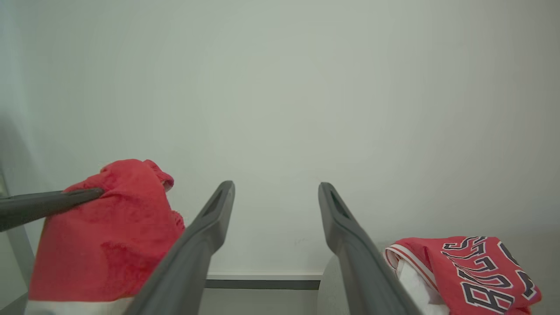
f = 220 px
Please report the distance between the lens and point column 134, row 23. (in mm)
617
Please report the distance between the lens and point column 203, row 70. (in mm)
645
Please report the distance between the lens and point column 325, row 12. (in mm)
587
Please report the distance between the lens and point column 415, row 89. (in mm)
621
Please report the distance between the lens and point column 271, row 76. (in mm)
639
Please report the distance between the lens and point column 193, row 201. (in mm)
750
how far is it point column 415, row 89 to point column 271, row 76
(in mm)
432
